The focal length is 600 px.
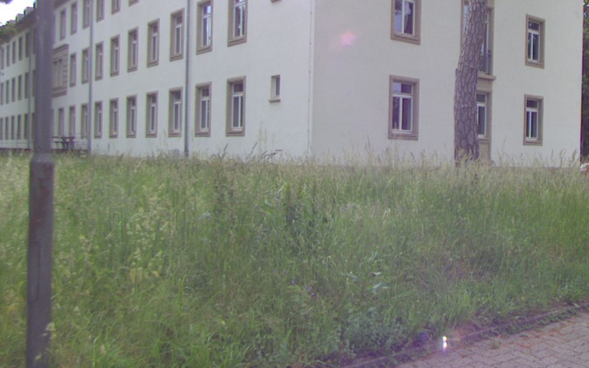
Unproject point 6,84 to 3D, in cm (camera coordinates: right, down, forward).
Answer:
(-2843, -961, 6379)

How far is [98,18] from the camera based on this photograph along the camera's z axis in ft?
126

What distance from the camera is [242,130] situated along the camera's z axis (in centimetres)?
2365

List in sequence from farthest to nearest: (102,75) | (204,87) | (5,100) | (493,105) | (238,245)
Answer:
1. (5,100)
2. (102,75)
3. (204,87)
4. (493,105)
5. (238,245)

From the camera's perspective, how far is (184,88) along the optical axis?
92.5 ft

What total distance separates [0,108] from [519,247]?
2682 inches

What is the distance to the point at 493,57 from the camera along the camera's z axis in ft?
81.2

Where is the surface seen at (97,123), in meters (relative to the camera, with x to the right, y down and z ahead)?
(-12.18, -3.68, 39.49)

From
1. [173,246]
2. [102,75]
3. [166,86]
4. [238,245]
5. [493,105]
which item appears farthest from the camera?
[102,75]

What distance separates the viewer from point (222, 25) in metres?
25.0

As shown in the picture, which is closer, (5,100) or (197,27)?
(197,27)

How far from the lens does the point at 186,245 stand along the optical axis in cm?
522

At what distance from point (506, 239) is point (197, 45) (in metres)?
22.8

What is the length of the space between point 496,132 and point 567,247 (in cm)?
1957

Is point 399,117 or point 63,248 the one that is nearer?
point 63,248

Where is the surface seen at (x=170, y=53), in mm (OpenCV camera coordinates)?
(-5787, -5969, 29421)

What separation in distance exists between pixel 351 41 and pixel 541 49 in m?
11.7

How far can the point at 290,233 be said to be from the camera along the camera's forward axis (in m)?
5.26

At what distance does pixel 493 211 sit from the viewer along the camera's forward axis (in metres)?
7.01

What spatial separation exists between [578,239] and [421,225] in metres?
2.18

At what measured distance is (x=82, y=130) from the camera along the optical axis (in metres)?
41.9

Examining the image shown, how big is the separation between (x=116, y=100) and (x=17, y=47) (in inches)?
1126

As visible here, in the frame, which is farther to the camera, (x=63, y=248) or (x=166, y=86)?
(x=166, y=86)
